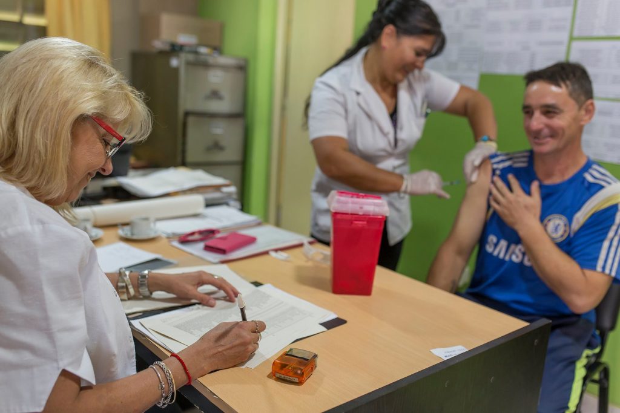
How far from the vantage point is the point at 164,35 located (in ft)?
11.8

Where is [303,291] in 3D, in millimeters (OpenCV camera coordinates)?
(-19, 229, 1487)

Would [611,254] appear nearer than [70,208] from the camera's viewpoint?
No

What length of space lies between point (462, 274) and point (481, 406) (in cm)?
108

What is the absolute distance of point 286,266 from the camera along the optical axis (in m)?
1.67

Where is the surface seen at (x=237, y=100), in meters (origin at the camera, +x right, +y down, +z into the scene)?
(-0.48, -0.70, 3.67)

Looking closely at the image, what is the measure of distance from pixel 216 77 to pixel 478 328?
105 inches

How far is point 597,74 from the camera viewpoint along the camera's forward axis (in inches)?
86.0

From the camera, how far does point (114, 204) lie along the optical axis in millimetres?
1973

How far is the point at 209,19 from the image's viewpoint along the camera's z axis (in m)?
3.87

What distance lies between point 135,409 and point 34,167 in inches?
16.4

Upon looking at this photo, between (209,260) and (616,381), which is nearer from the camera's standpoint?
(209,260)

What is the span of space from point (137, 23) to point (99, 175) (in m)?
1.99

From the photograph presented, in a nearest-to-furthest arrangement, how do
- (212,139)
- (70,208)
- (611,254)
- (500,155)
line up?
(70,208)
(611,254)
(500,155)
(212,139)

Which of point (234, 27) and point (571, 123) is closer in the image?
point (571, 123)

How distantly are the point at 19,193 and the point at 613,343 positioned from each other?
220cm

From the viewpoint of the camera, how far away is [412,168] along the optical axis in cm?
296

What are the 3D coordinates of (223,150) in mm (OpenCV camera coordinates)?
(-571, -366, 3648)

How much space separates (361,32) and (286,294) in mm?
2019

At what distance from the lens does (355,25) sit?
314cm

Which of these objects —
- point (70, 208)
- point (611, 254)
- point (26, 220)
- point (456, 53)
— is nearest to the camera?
point (26, 220)

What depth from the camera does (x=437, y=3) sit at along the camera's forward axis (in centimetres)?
277

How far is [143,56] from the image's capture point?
367 cm
